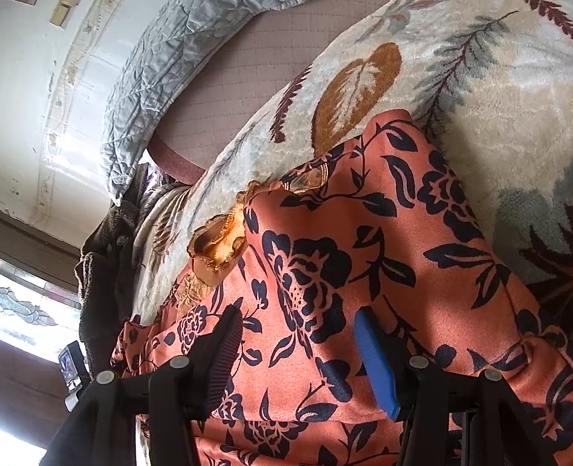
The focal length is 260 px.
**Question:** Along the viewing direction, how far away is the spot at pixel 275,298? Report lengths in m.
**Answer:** About 0.191m

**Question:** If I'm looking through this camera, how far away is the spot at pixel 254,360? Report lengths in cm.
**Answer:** About 18.9cm

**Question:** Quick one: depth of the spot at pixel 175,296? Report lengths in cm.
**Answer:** About 36.8cm

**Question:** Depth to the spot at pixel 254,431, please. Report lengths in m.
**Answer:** About 0.165m

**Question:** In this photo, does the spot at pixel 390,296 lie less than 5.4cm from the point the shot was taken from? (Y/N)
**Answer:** N

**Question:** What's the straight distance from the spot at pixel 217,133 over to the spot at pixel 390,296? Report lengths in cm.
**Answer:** About 50.5cm

